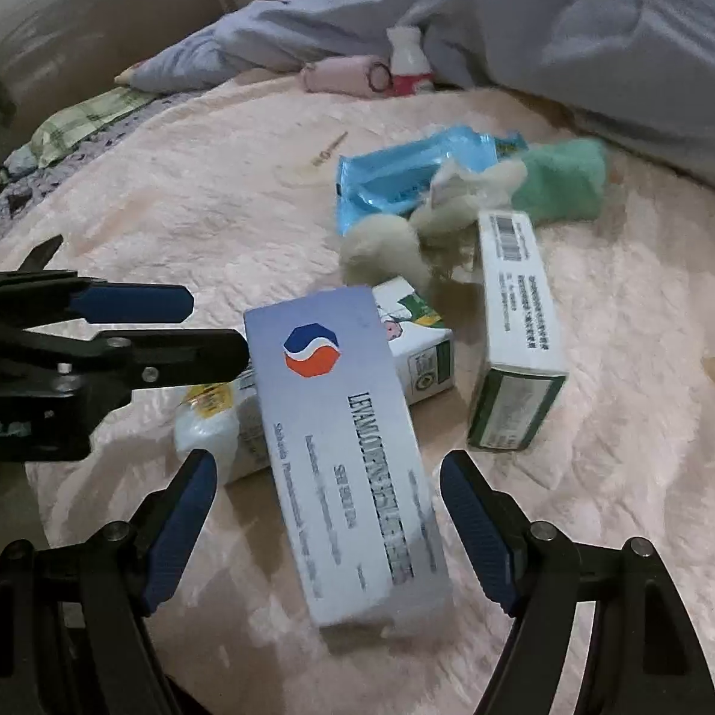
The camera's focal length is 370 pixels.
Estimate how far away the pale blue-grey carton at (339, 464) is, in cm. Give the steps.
Actual span: about 4.1 cm
Edges: (275, 481), (416, 445)
Span in pixels = sqrt((416 - 275)^2 + (481 - 445)^2) = 146 px
Depth = focal length * actual span / span in pixels = 370 * 4.1 / 146 = 10.4 cm
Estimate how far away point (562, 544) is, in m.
0.063
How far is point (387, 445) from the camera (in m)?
0.101
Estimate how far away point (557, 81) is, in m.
0.203
